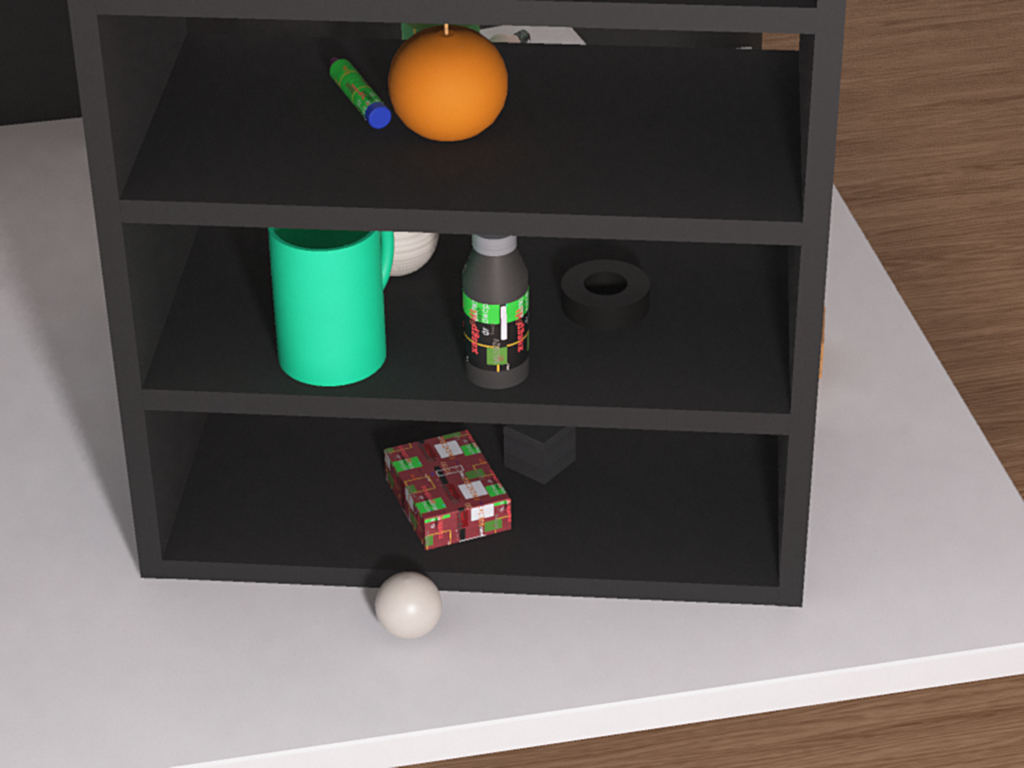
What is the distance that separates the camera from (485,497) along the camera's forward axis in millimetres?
1841

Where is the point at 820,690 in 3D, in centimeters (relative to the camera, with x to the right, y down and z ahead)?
(21.7, 21.6, 175.8)

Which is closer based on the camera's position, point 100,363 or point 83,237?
point 100,363

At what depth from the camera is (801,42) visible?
5.795 ft

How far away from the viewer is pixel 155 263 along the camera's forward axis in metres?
1.772

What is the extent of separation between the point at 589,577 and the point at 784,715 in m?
0.892

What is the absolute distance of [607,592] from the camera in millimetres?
1815

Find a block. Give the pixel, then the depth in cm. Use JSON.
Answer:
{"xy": [538, 450], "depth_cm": 188.5}

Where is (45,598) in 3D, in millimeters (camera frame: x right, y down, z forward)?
(-342, 157, 1826)

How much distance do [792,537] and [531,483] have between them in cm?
22.9

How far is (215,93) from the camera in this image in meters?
1.772

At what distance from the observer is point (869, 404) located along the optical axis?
2011 mm

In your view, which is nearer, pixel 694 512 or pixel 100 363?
pixel 694 512

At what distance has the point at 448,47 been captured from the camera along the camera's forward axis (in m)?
1.669

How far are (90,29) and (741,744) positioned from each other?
129.5cm

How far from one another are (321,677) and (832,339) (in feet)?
1.895

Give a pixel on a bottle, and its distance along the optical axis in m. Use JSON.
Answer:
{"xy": [496, 313], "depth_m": 1.702}

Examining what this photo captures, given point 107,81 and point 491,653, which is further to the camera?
point 491,653

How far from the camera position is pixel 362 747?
1702mm
